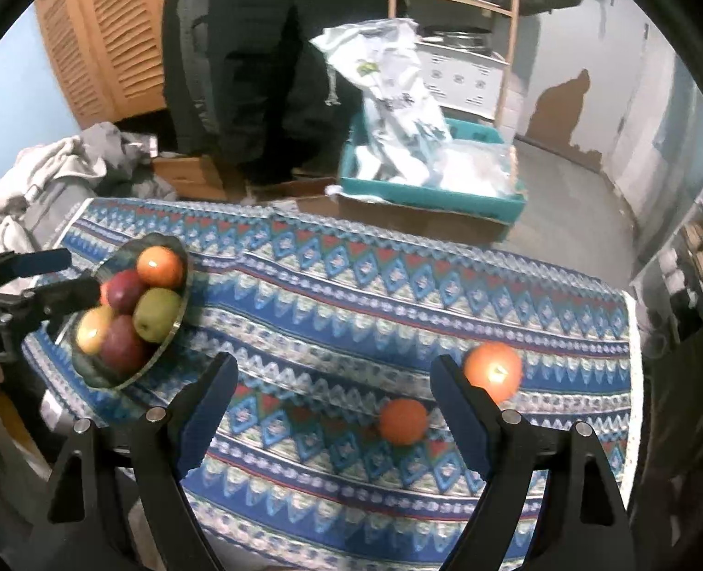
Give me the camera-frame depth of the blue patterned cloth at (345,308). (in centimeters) 33.1 cm
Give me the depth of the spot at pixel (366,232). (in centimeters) 36.3 cm
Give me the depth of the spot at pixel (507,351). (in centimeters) 25.3 cm
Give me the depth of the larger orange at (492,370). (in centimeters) 24.6 cm
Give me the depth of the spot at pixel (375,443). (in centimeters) 25.6 cm
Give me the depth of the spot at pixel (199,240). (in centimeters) 38.8 cm
